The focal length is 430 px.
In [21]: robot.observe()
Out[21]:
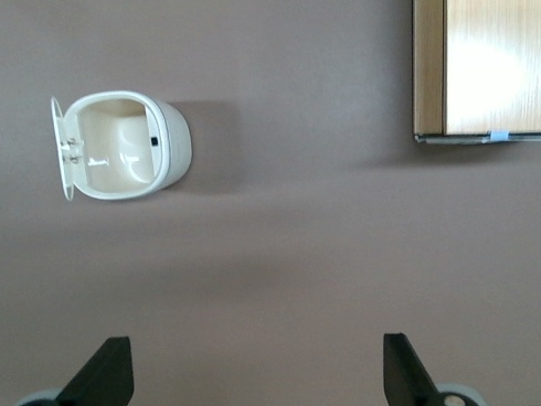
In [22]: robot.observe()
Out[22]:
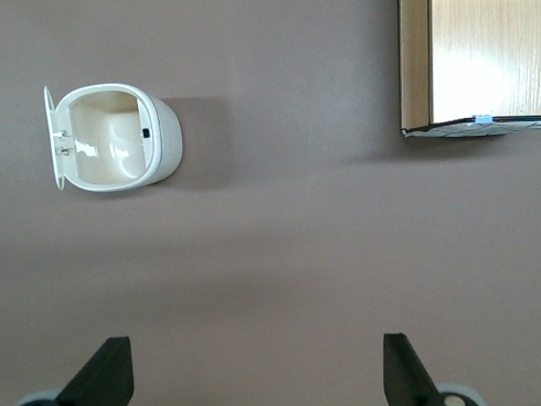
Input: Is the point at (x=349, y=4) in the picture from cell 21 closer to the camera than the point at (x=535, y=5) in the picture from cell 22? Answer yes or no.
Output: no
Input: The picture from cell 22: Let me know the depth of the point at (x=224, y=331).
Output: 68.3 cm
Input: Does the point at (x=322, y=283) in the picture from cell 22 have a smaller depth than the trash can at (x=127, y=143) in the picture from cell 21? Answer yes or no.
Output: no
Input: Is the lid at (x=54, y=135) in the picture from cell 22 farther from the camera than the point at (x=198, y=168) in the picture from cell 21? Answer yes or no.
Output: no
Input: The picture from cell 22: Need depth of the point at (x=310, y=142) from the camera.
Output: 63.7 cm
